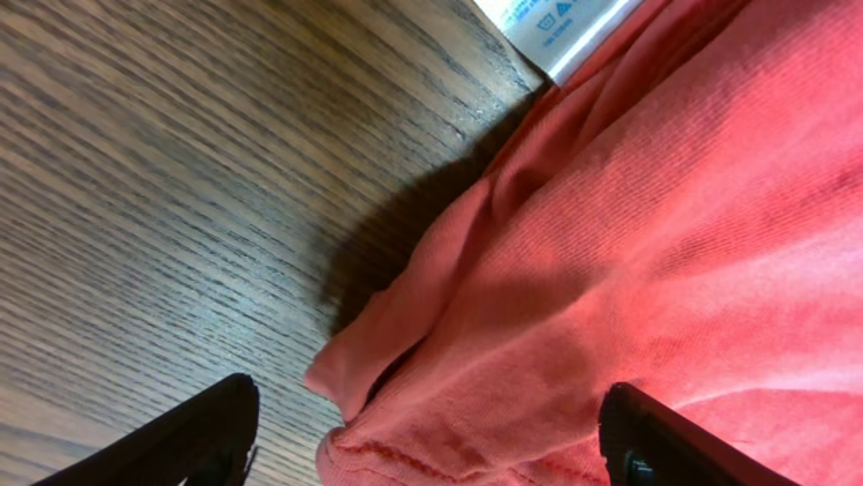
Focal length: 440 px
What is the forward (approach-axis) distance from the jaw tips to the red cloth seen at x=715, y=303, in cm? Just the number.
2.8
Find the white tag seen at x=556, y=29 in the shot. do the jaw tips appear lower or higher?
lower
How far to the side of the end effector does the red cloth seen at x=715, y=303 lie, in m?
0.077 right
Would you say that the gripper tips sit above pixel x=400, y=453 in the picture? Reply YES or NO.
YES
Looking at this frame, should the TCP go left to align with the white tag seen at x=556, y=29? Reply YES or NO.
NO
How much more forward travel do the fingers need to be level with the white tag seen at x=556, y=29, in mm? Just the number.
37
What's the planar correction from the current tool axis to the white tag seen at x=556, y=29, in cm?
2.8 right; 7.2 up
